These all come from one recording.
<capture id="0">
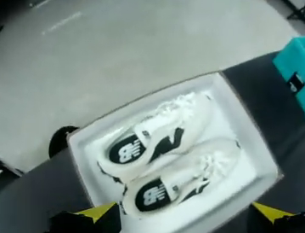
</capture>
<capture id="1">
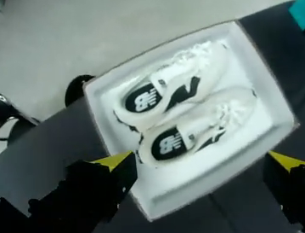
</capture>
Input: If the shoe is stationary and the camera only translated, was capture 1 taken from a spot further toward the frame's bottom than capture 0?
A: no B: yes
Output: B
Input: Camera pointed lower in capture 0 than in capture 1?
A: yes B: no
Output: B
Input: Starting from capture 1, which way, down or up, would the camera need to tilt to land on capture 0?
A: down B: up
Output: B
